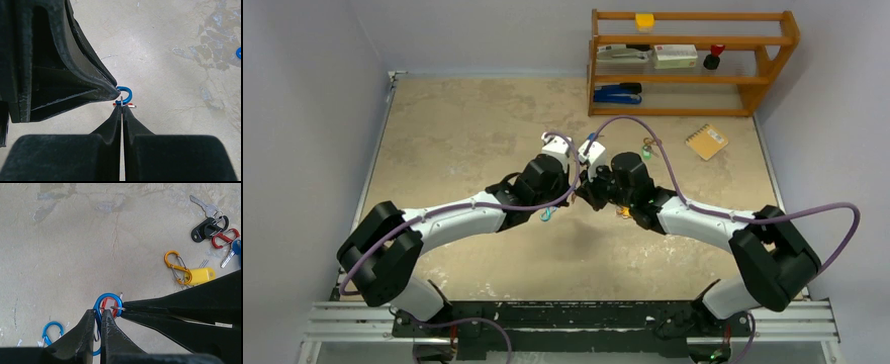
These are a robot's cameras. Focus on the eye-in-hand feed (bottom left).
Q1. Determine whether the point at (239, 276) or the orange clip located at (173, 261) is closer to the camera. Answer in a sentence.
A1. Comparing how far the point at (239, 276) and the orange clip located at (173, 261) are from the camera, the nearer is the point at (239, 276).

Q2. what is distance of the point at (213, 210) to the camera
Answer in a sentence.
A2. From where the picture was taken, the point at (213, 210) is about 299 mm away.

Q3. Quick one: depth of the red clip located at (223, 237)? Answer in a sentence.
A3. The distance between the lens and the red clip located at (223, 237) is 295 mm.

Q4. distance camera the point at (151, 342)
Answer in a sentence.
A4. From where the picture was taken, the point at (151, 342) is about 248 mm away.

